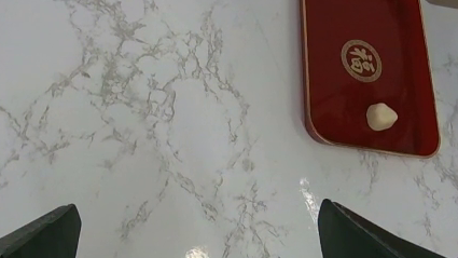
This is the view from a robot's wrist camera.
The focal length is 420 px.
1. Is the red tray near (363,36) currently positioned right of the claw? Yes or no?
yes
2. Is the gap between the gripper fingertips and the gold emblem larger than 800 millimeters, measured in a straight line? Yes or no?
no
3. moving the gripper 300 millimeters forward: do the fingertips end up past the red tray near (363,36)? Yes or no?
no
